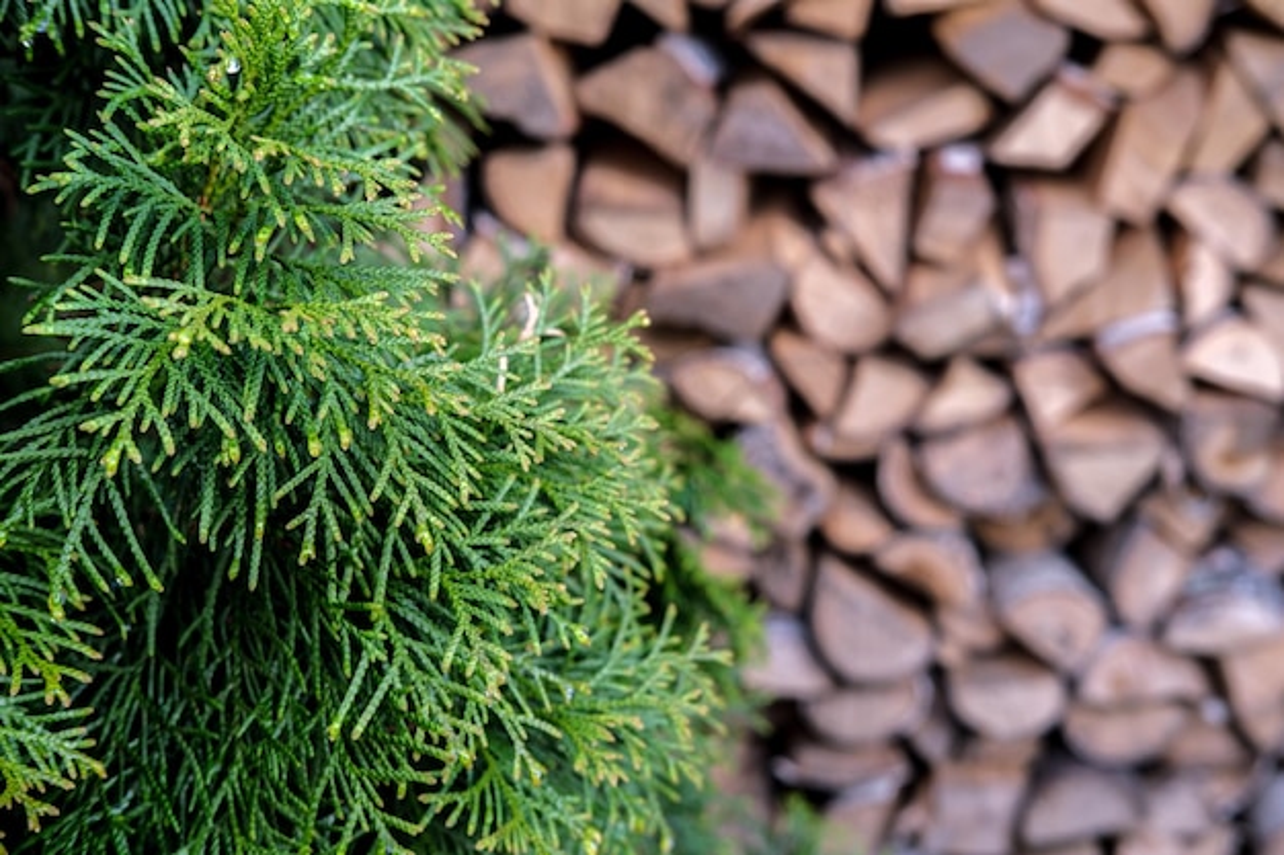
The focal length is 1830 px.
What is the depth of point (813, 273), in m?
1.68
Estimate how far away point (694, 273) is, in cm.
167.3
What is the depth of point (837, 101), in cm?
162.2
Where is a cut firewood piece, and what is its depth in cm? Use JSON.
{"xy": [1147, 148], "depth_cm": 165.7}
